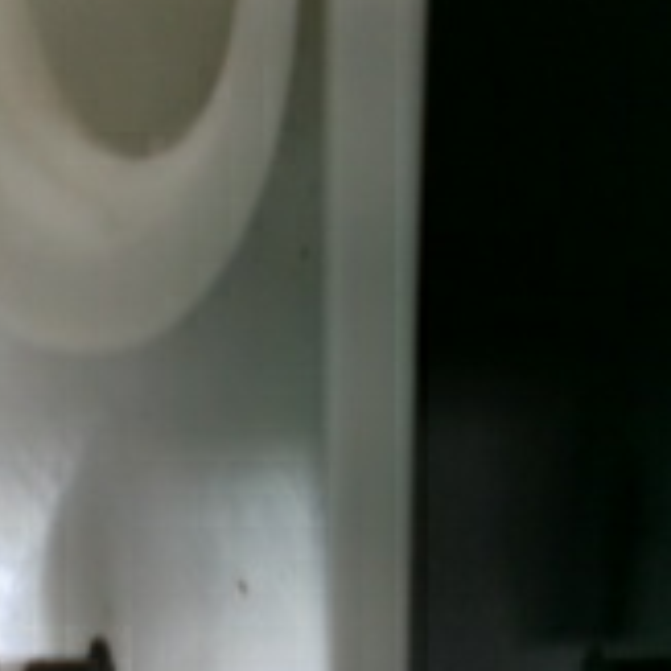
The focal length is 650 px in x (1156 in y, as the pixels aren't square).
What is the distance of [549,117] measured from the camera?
0.323ft

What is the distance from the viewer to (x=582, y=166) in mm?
100

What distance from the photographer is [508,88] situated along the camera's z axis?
9.8 cm

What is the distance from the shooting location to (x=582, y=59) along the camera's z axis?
0.320 ft

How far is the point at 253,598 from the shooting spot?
10.7 centimetres

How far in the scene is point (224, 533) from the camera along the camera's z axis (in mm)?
105

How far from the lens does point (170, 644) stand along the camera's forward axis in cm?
10.8

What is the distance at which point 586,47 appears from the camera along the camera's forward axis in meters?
0.10

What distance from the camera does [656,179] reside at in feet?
0.33
